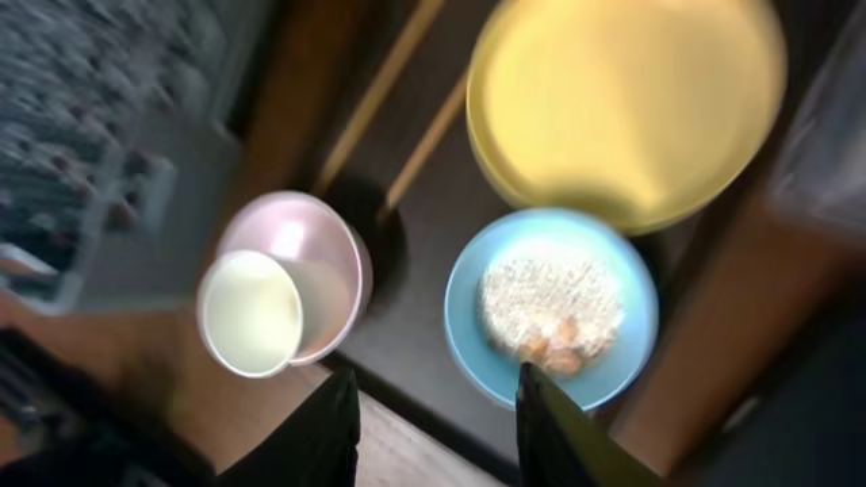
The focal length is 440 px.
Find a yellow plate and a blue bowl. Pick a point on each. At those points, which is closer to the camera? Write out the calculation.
Yellow plate: pixel (624, 96), depth: about 29.1 cm
Blue bowl: pixel (558, 227), depth: about 26.3 cm
Comparison: 26.3 < 29.1
Closer: blue bowl
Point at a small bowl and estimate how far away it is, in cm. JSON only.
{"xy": [287, 227], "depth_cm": 33.4}
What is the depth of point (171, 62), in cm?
30.3
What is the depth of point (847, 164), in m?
0.246
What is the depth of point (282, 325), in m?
0.266
